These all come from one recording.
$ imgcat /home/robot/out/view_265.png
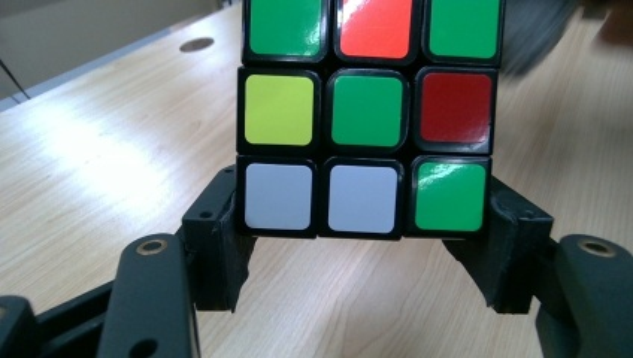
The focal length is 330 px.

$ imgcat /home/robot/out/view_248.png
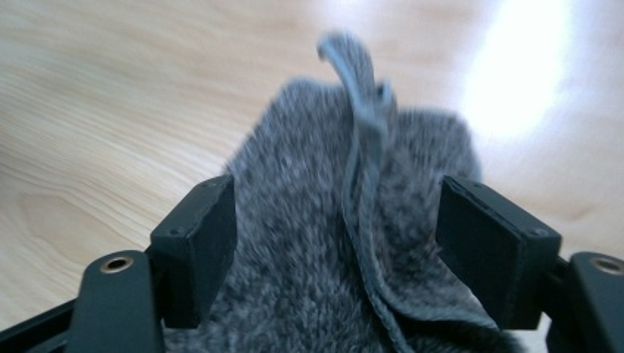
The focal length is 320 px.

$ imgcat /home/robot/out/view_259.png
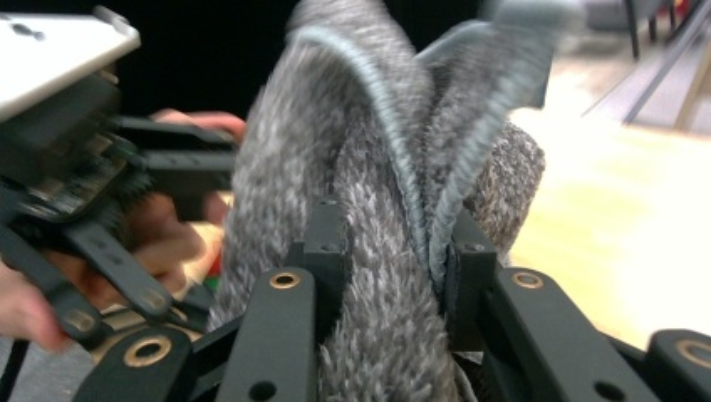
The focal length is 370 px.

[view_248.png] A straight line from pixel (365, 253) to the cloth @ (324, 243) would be 0.9 inches long.
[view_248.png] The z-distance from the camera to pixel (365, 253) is 5.0 inches.
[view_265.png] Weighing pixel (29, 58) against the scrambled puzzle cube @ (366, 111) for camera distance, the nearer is the scrambled puzzle cube @ (366, 111).
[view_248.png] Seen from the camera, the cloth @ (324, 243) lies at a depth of 5.6 inches.
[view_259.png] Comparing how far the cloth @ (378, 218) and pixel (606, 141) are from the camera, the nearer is the cloth @ (378, 218).
